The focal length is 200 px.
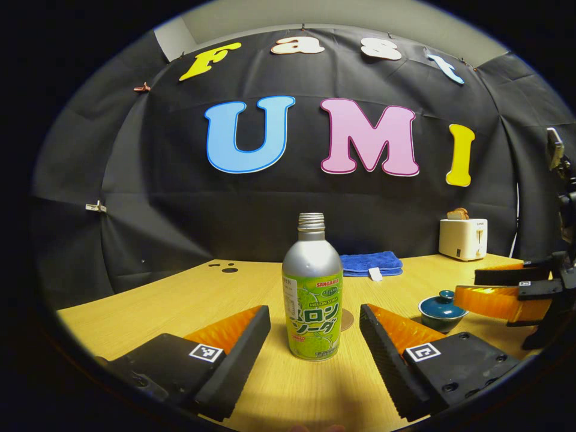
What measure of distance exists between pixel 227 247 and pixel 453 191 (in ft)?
3.083

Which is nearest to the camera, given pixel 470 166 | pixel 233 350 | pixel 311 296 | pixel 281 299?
pixel 233 350

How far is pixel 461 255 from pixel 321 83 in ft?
2.946

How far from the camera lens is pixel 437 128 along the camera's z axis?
0.518m

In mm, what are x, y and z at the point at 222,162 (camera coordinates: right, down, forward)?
(-225, -203, 597)

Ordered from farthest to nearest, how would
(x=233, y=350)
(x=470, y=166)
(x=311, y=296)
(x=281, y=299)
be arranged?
(x=470, y=166) > (x=281, y=299) > (x=311, y=296) > (x=233, y=350)

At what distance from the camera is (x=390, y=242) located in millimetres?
625

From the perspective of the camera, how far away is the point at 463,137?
502 mm

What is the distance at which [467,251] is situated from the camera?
45.1 centimetres

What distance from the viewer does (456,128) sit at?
499 millimetres

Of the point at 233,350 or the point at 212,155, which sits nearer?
the point at 233,350

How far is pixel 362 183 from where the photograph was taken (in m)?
0.593

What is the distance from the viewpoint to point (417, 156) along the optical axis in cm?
55.4

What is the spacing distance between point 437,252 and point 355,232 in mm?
410

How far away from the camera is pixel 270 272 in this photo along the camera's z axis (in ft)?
1.904

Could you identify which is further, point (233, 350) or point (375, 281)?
point (375, 281)

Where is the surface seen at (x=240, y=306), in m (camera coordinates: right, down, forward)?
(-0.103, 0.209, 0.346)

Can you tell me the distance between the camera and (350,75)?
0.528m

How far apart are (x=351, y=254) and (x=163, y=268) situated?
727mm

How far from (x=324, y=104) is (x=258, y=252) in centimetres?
63.6

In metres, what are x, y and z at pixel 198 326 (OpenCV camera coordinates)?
(-0.163, 0.212, 0.254)

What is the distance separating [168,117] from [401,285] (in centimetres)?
107.6
